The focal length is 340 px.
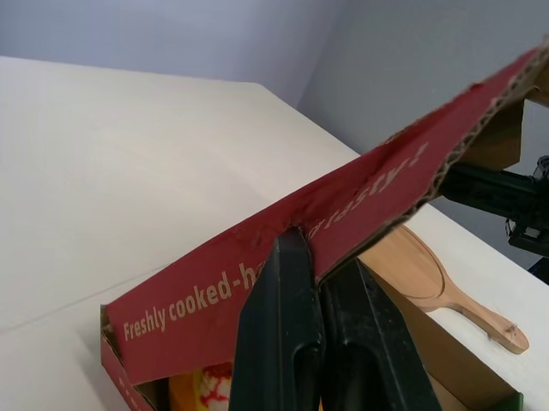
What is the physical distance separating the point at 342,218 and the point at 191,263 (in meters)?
0.070

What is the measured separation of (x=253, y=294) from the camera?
6.7cm

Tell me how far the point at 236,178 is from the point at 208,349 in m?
0.333

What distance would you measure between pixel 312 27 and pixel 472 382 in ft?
2.808

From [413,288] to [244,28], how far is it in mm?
683

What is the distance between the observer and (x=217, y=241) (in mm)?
120

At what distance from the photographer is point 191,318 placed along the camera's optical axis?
4.90 inches

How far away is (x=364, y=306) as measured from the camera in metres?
0.065

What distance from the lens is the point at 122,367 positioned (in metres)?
0.172

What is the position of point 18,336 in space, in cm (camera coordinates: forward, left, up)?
(19.8, 15.2, -7.8)

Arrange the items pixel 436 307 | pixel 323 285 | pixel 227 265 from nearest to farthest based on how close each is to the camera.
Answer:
pixel 323 285 → pixel 227 265 → pixel 436 307

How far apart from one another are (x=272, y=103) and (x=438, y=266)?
498 millimetres

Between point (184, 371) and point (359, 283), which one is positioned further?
point (184, 371)

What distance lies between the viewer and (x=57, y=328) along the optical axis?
0.209 meters

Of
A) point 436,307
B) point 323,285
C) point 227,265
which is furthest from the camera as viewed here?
point 436,307

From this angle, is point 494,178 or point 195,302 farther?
point 494,178

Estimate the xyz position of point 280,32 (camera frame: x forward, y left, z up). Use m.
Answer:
(0.834, -0.011, 0.431)

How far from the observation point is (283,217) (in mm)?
104

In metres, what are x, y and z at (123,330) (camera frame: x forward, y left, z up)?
(0.174, 0.079, -0.065)

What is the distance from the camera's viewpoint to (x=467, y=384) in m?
0.280

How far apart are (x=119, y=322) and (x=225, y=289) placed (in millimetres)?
102

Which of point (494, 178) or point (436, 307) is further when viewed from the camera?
point (436, 307)

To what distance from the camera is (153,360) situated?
5.67 inches
